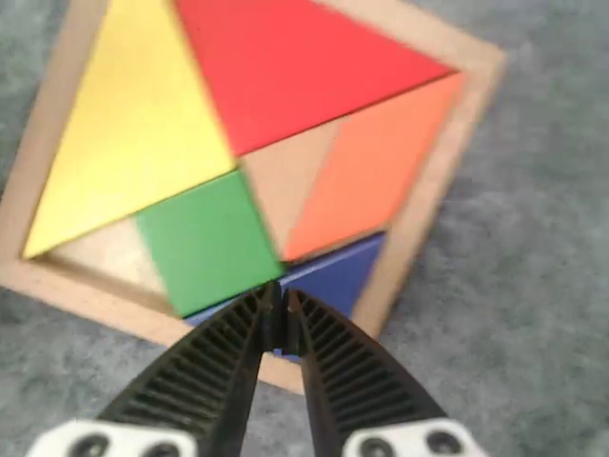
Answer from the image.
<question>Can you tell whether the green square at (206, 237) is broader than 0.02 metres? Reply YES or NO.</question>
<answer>YES</answer>
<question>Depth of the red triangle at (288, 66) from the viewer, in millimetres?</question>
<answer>127 millimetres</answer>
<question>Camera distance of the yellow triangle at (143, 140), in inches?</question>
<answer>5.1 inches</answer>
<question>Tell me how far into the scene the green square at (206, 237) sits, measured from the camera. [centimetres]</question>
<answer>13.5 centimetres</answer>
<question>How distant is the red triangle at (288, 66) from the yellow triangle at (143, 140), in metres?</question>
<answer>0.048 metres</answer>
